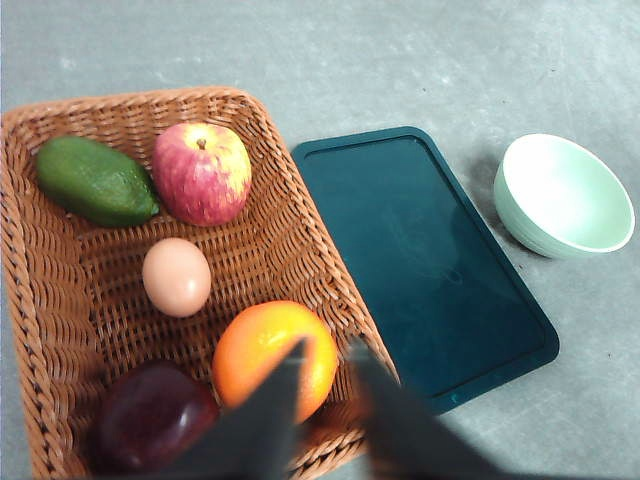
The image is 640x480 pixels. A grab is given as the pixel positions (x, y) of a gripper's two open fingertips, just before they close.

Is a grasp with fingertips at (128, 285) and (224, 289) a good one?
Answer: Yes

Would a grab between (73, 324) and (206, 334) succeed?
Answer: No

